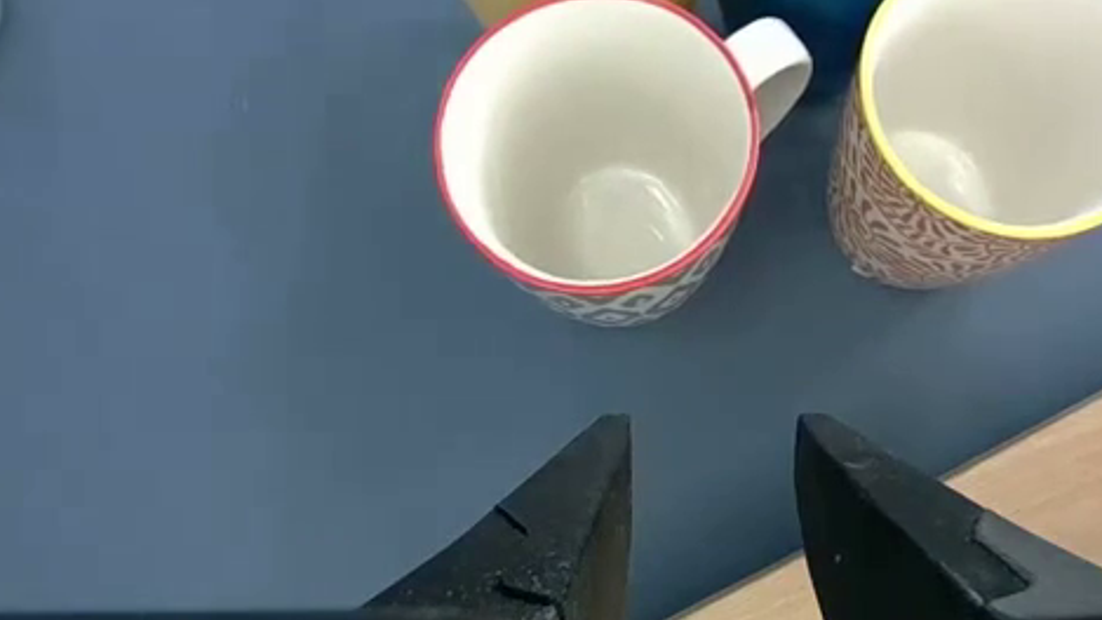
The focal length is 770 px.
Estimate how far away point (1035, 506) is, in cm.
23.8
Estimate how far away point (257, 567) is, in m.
0.284
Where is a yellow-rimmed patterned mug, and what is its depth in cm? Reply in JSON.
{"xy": [1018, 106], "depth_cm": 25.3}
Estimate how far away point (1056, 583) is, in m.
0.060
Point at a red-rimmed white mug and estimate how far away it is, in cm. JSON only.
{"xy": [595, 160], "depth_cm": 28.3}
